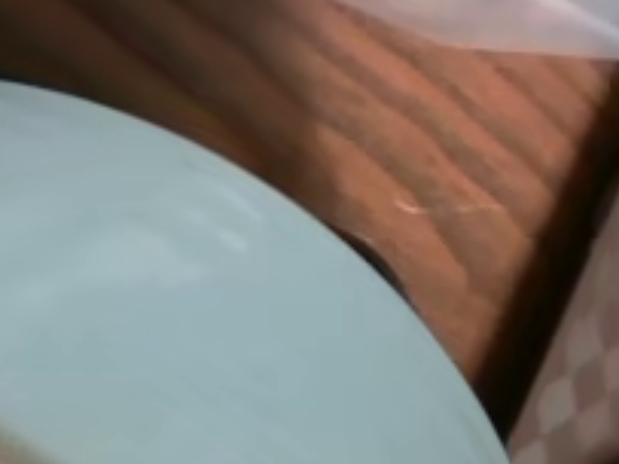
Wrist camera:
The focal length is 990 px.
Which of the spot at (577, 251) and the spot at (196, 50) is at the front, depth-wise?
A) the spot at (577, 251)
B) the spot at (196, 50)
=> B) the spot at (196, 50)
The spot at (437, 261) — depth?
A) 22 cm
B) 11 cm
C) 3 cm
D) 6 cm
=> A) 22 cm
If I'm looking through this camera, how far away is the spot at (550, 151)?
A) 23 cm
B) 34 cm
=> A) 23 cm
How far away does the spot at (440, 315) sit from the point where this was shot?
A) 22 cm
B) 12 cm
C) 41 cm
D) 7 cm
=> A) 22 cm
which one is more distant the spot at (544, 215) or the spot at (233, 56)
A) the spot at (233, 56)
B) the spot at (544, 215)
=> B) the spot at (544, 215)
